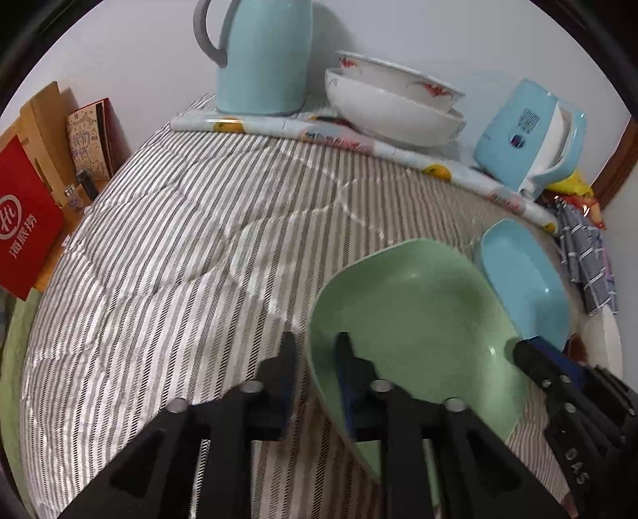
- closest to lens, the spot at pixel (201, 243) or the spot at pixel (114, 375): the spot at pixel (114, 375)
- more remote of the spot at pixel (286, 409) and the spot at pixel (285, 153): the spot at pixel (285, 153)
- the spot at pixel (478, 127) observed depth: 33.4 centimetres
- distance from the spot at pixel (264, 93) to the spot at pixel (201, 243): 21.8 centimetres
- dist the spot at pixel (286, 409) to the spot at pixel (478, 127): 53.9 centimetres
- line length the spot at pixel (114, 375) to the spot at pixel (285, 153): 24.9 centimetres
